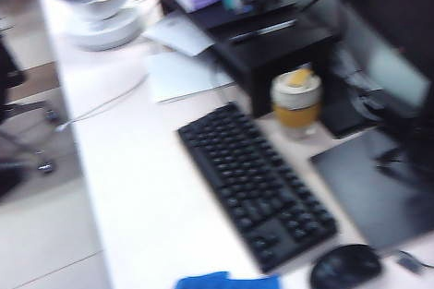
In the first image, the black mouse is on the right.
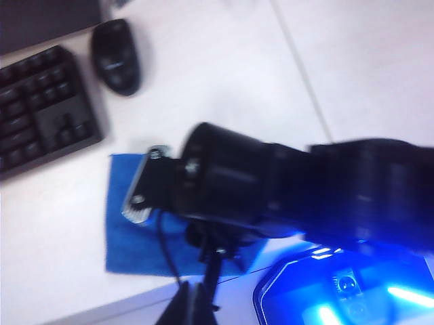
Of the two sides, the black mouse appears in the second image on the left.
